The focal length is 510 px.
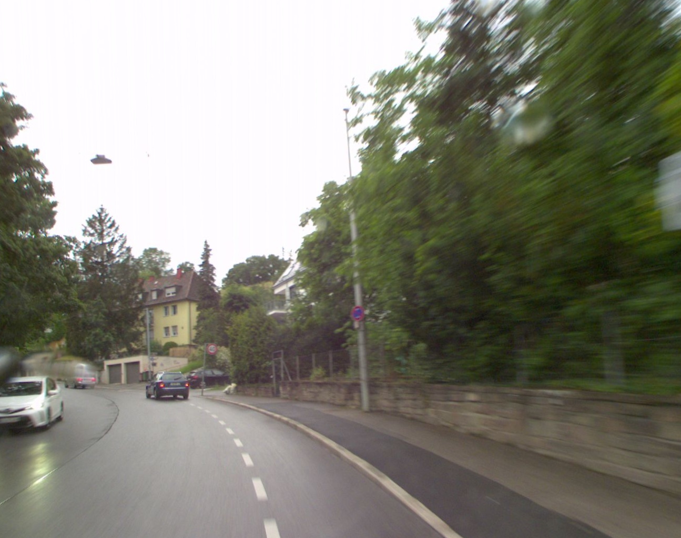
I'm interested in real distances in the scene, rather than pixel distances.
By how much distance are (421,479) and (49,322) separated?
85.7 ft

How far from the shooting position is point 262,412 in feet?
51.4

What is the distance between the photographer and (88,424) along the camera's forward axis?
14027mm

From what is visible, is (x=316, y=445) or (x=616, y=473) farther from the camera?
(x=316, y=445)

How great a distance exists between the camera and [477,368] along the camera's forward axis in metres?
9.01

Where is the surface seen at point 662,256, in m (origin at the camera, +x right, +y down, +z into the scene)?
(3.50, -0.07, 6.28)

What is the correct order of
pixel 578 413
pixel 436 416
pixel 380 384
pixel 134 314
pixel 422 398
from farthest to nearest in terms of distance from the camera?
pixel 134 314 > pixel 380 384 > pixel 422 398 > pixel 436 416 > pixel 578 413

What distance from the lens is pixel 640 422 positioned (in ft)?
18.7

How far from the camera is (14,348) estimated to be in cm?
2640

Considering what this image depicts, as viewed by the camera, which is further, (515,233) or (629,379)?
(515,233)

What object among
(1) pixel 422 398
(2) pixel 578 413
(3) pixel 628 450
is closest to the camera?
(3) pixel 628 450

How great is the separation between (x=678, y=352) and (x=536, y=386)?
210cm

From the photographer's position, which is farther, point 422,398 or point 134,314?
point 134,314

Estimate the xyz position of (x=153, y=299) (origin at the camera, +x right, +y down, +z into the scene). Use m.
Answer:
(-26.78, 4.15, 69.97)

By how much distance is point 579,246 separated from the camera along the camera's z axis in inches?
258

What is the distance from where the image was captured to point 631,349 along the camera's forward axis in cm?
627

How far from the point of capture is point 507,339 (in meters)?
8.42

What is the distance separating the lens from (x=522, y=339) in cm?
831

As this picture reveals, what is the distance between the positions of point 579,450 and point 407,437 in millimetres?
3155

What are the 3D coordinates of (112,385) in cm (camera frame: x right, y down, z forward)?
(-2403, 1185, 4992)

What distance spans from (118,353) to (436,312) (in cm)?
6342

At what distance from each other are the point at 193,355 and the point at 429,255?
4435 centimetres

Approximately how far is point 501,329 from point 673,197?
4362mm
